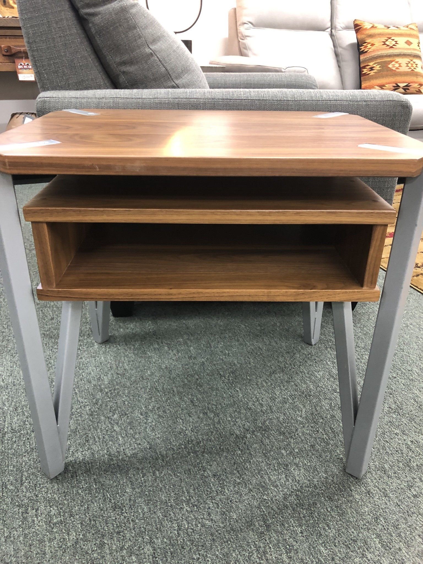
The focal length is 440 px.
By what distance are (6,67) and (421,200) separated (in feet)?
8.89

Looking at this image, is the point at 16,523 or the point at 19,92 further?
the point at 19,92

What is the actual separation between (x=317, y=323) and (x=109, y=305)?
54 cm

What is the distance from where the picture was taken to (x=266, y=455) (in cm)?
83

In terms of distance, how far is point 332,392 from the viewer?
1.00 metres

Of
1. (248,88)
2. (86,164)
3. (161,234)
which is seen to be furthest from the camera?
(248,88)

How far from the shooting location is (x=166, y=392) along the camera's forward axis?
99 cm

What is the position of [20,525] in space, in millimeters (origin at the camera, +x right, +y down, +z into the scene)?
(-304, 388, 697)

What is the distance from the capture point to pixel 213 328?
1.25 meters

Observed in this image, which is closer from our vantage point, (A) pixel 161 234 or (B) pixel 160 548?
(B) pixel 160 548

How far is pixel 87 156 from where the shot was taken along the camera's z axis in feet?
1.78

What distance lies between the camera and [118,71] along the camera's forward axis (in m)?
1.11

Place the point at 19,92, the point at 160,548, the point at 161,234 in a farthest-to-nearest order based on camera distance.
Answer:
the point at 19,92
the point at 161,234
the point at 160,548

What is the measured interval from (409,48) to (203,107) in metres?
2.20

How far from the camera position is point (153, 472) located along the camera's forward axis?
79 cm

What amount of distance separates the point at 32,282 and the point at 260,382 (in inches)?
37.8

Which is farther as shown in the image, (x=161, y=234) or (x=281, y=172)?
(x=161, y=234)

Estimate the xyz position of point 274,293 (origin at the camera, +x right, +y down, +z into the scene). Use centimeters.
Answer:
(9, 2, 66)

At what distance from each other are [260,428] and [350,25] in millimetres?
2833

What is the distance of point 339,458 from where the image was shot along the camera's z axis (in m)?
0.83

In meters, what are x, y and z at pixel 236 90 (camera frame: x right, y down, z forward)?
(0.06, -0.45, 1.03)

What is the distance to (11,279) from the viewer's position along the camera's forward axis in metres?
0.62

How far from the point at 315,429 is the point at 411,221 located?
49cm
